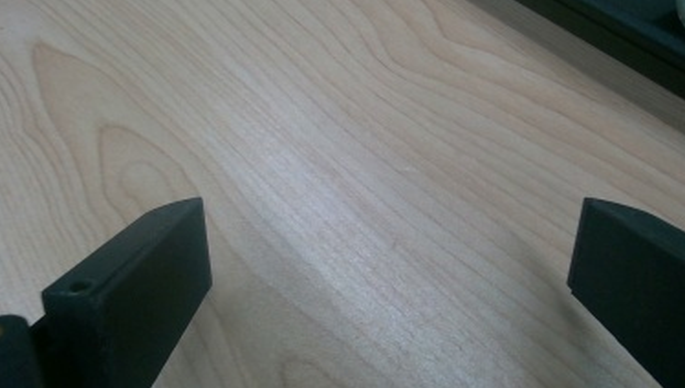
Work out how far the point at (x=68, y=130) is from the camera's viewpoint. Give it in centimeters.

approximately 12.9 cm

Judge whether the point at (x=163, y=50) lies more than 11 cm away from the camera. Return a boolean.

true

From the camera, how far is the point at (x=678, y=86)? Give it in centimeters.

approximately 12.8 cm

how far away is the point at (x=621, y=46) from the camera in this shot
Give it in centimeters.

approximately 13.6 cm

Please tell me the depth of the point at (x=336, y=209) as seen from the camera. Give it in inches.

approximately 4.5 in

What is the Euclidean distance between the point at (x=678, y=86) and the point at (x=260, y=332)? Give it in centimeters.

approximately 15.3 cm

